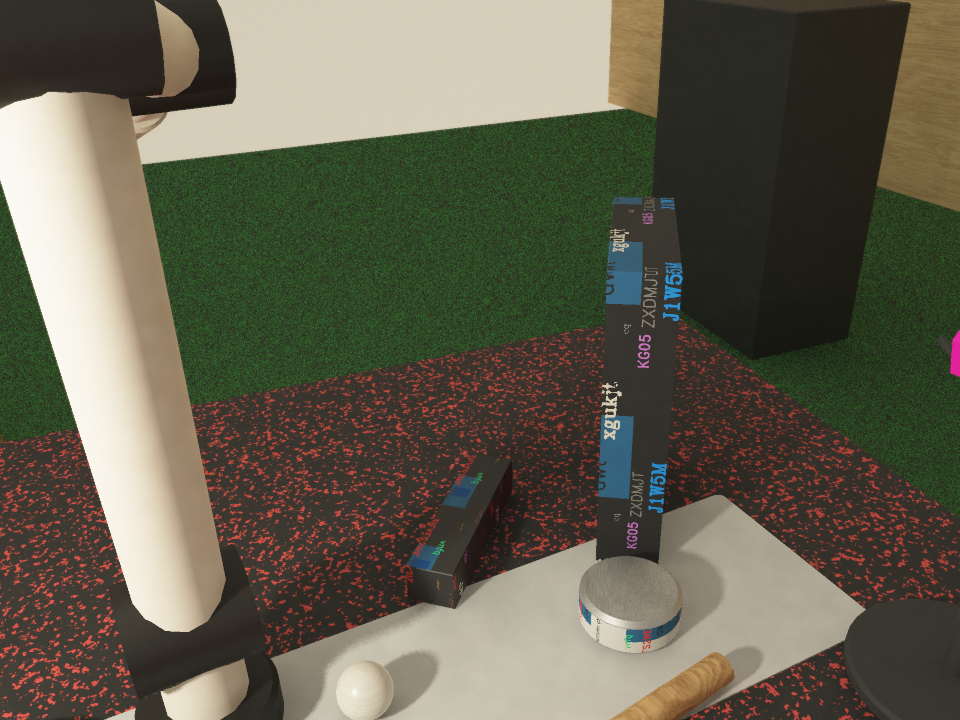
What width must the gripper clear to close on the can at 630,604? Give it in centimeters. Roughly 8.2 cm
